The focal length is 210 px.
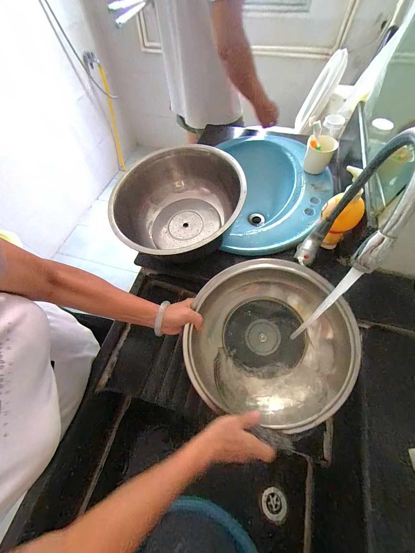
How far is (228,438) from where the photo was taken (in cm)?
32.7

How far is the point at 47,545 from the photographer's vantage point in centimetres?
23.2

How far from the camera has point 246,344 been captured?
1.438ft

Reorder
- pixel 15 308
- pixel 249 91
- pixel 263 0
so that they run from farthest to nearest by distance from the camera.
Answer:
pixel 263 0, pixel 249 91, pixel 15 308

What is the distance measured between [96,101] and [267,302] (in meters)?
2.232

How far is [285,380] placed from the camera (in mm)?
399

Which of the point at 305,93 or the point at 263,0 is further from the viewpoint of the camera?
the point at 305,93

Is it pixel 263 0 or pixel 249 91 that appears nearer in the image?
pixel 249 91

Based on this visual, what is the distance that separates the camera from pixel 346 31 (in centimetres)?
126.0

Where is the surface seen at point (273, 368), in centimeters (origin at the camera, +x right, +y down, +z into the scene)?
(13.3, 18.5, 41.9)

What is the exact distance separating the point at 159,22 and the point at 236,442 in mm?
1781

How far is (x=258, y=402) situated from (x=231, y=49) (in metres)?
0.932

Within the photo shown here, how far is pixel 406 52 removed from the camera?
101.3cm

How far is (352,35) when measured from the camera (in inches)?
46.03

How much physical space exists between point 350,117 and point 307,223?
0.484 metres

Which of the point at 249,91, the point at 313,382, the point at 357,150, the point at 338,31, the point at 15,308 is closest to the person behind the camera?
the point at 15,308

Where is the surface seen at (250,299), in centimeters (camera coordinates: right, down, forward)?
(8.9, 4.8, 42.9)

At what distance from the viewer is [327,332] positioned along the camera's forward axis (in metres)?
0.402

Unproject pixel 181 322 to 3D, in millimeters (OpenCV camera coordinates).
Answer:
(-49, 86, 383)

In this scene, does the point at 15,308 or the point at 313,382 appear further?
the point at 313,382

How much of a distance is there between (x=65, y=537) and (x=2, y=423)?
0.165 m

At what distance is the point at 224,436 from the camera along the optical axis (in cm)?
32.8

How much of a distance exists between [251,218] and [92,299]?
628mm
